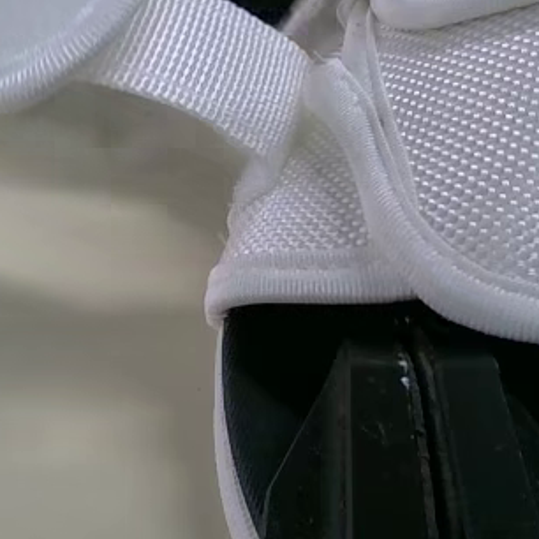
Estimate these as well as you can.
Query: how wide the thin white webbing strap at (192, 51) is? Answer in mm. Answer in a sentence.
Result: The real width of the thin white webbing strap at (192, 51) is roughly 25 mm.
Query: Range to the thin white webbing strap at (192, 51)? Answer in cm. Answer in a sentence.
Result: From the lens, the thin white webbing strap at (192, 51) is about 9.5 cm away.
